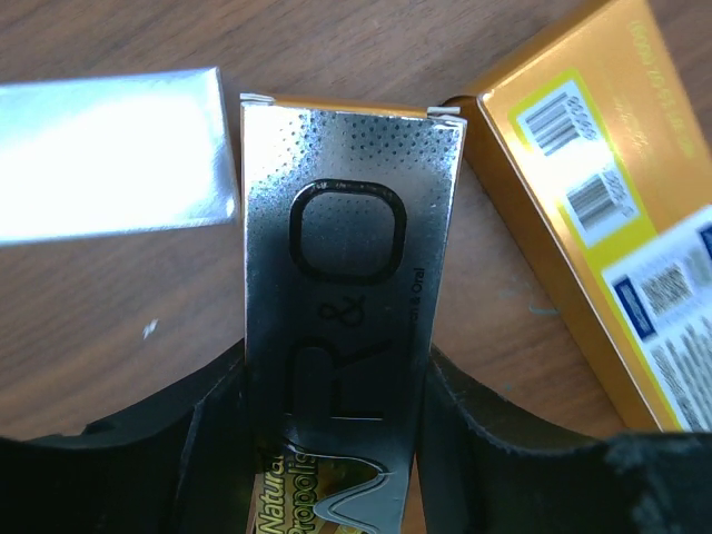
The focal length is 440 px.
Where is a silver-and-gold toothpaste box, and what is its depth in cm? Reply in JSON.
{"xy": [350, 255], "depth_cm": 9.6}
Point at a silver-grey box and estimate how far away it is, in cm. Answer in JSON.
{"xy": [111, 149], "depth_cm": 10.5}
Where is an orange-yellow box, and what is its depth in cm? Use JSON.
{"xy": [602, 211], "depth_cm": 12.0}
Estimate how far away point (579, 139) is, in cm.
11.4
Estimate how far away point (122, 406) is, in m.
0.17
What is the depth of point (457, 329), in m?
0.17
